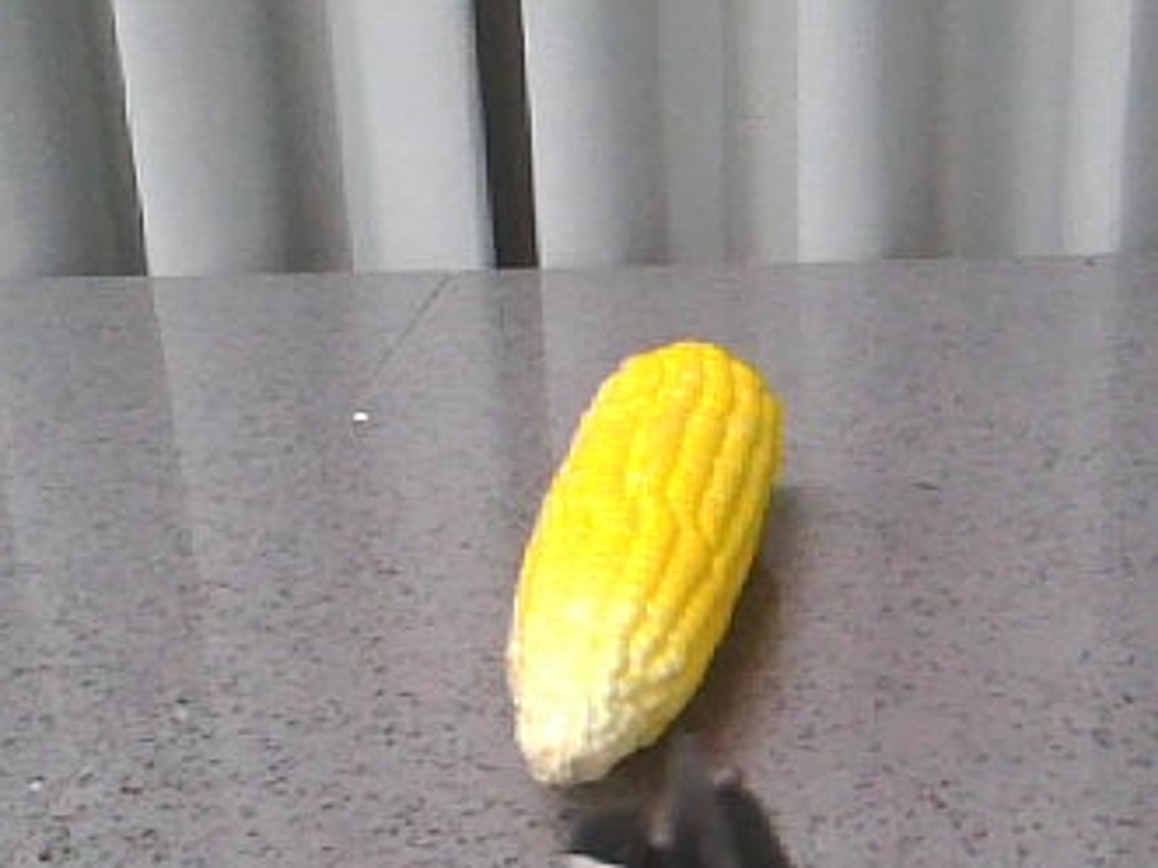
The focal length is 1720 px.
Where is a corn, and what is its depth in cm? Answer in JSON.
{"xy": [648, 551], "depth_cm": 34.8}
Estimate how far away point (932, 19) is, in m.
0.72
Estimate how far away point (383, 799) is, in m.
0.34
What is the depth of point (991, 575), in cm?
42.5
